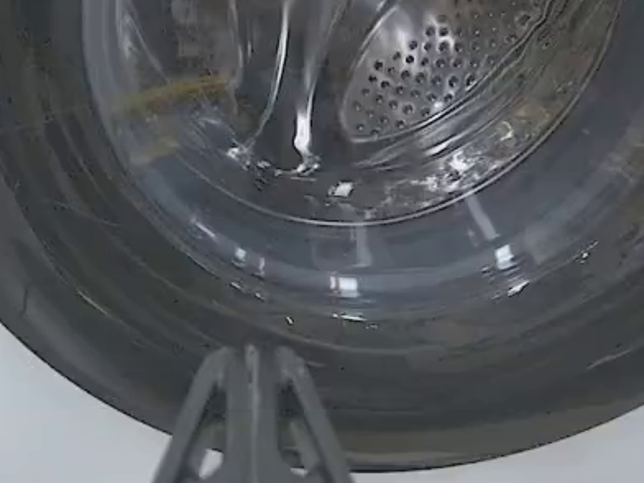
| viewer distance to the surface at column 478, row 434 | 18 inches |
| depth of the surface at column 413, row 464 | 19 inches |
| lens-to-surface at column 521, row 416 distance | 18 inches |
| camera range to the surface at column 427, row 235 | 19 inches |
| the surface at column 521, row 416 distance from the surface at column 478, row 434 | 1 inch |
| the surface at column 605, row 114 distance from the surface at column 427, row 235 | 5 inches |
